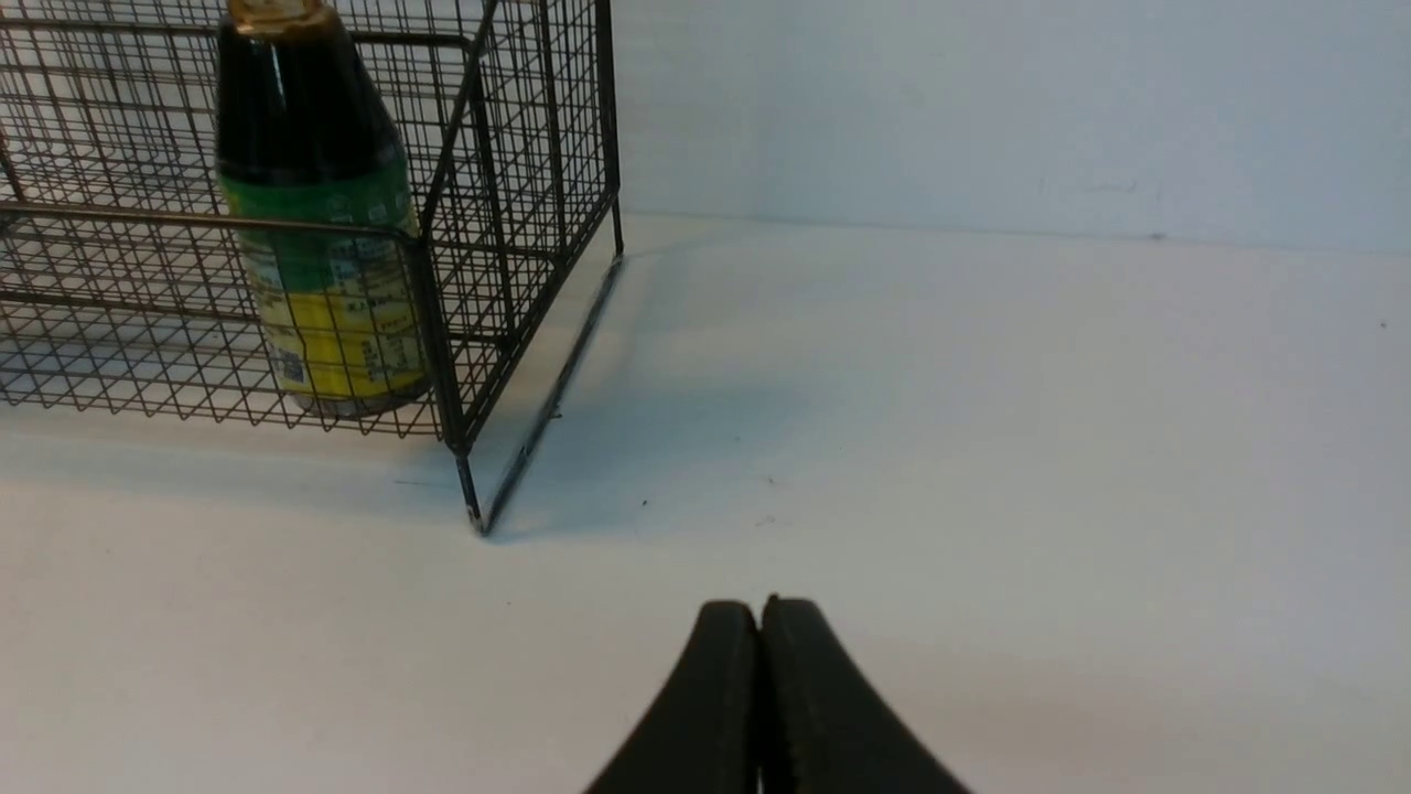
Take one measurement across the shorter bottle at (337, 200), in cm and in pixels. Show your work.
Physical span ≈ 5.2 cm
Edges: (245, 218), (409, 188)
Apparent span = √((409 − 245)² + (218 − 188)²) = 167 px
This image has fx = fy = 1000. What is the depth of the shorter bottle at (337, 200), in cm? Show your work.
Depth = focal length × physical span ÷ apparent span = 1000 × 5.2 ÷ 167 = 31.1 cm
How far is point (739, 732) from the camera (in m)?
0.086
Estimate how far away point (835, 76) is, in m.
0.540
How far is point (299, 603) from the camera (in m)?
0.342
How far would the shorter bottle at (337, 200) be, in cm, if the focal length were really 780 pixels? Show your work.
Depth = focal length × physical span ÷ apparent span = 780 × 5.2 ÷ 167 = 24.3 cm
